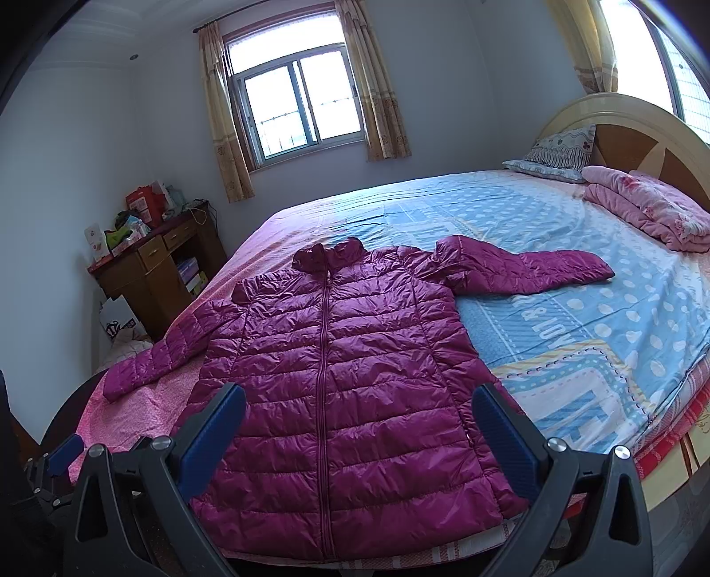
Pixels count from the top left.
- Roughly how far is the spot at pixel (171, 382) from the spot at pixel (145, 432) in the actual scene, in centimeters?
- ~11.7cm
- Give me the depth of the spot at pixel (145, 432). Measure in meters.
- ~0.295m
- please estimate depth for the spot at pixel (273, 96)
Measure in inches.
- ~70.2in
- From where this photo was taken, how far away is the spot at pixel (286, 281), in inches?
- ~23.8in
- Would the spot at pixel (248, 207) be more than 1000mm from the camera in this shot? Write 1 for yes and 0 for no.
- 1
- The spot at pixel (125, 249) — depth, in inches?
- ~47.5in
